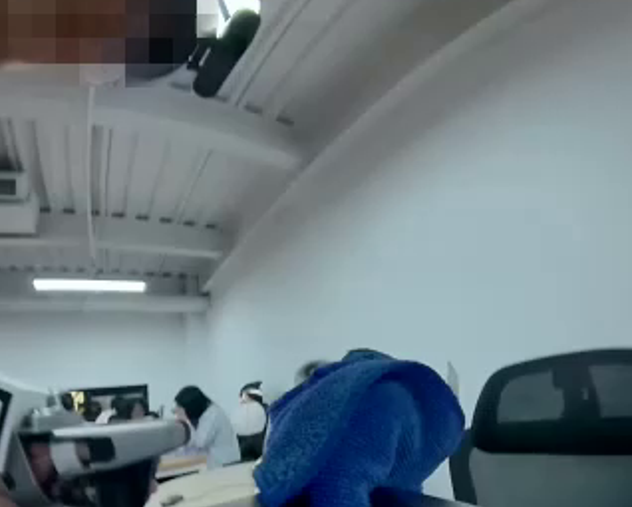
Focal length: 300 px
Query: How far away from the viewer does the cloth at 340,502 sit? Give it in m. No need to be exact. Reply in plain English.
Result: The z-distance from the camera to the cloth at 340,502 is 0.07 metres.
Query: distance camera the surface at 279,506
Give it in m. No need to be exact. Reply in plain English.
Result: The surface at 279,506 is at a depth of 0.07 metres.
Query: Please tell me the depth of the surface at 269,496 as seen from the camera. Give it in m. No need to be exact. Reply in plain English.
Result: The surface at 269,496 is at a depth of 0.07 metres.
